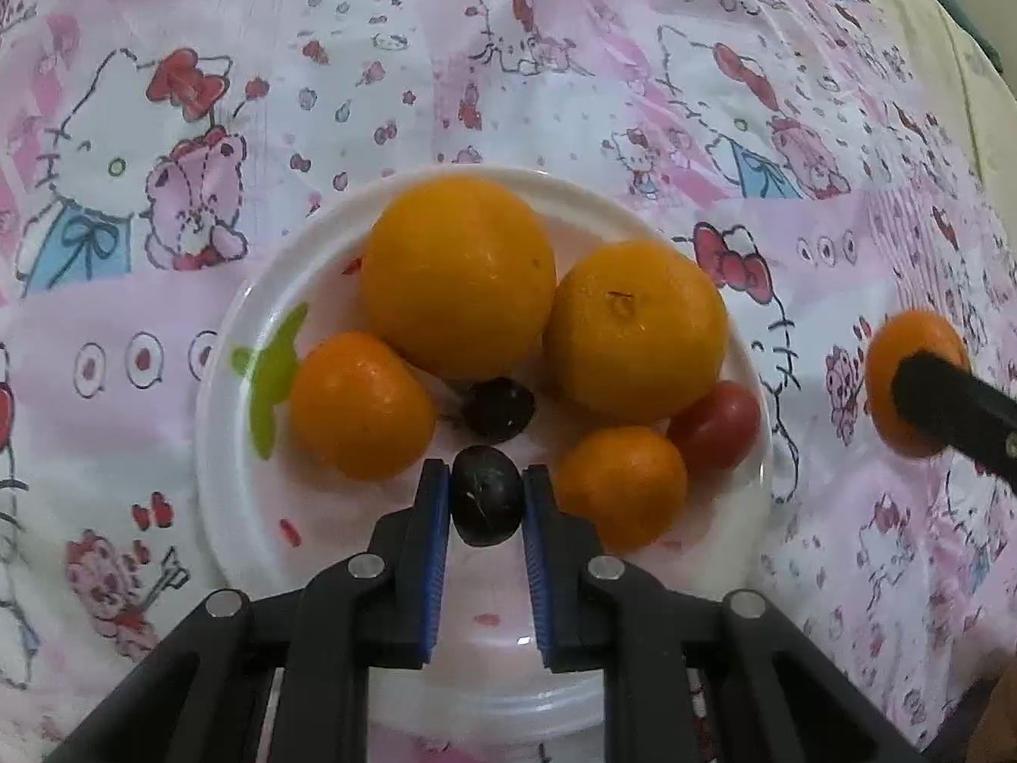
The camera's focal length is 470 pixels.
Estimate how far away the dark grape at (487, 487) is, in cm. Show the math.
Real span ≈ 2.6 cm
Endpoints: (487, 445), (487, 546)
Apparent span = 546 − 445 = 101 px
Distance = focal length × real span ÷ apparent span = 470 × 2.6 ÷ 101 = 12.1 cm
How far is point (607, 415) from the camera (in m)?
0.14
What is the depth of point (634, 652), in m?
0.06
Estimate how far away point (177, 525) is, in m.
0.12
